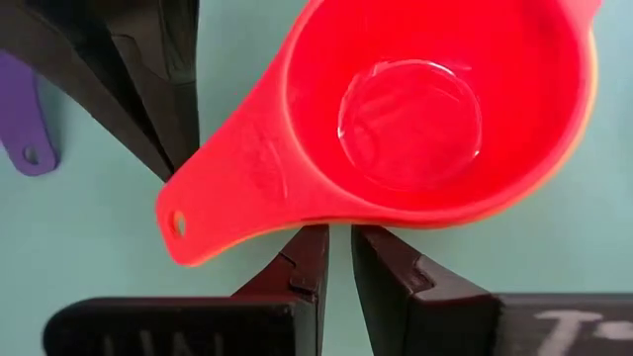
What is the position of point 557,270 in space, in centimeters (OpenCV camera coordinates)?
(9.3, 3.6, 12.3)

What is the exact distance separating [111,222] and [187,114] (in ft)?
0.33

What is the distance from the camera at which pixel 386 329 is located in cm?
7.2

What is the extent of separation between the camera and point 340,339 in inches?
5.49

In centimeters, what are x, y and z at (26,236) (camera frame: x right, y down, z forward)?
(-17.2, 3.6, 19.1)

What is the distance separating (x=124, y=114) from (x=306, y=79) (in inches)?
2.49

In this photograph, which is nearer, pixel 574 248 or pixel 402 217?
pixel 402 217

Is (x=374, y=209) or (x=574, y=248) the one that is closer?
(x=374, y=209)

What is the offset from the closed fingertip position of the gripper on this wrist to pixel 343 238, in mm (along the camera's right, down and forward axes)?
(2, 9, 36)

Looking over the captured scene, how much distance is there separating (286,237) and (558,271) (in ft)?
0.36

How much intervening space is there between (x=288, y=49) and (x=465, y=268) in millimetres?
108

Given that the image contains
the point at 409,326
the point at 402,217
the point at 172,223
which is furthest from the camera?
the point at 172,223

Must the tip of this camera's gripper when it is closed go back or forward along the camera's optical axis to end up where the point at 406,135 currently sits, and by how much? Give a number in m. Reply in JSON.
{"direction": "forward", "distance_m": 0.022}

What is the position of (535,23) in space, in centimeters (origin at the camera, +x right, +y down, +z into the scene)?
(6.4, -4.4, 9.3)

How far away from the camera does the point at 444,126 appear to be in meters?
0.13

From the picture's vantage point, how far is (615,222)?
0.395 feet

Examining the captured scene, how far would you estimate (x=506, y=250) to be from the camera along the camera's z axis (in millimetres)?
128

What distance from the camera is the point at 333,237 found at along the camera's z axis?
0.15 meters

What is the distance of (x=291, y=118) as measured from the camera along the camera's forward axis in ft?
0.33

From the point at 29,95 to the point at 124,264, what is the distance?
0.368ft

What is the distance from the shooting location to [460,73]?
122mm

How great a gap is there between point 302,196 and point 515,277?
0.09 metres

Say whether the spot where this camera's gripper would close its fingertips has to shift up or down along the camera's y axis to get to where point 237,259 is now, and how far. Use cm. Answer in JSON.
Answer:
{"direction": "down", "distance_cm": 2.1}

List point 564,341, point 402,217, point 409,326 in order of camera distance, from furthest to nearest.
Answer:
point 402,217 → point 409,326 → point 564,341

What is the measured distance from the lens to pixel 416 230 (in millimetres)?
138

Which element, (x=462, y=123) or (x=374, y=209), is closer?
(x=374, y=209)

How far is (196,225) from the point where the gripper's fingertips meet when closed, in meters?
0.05
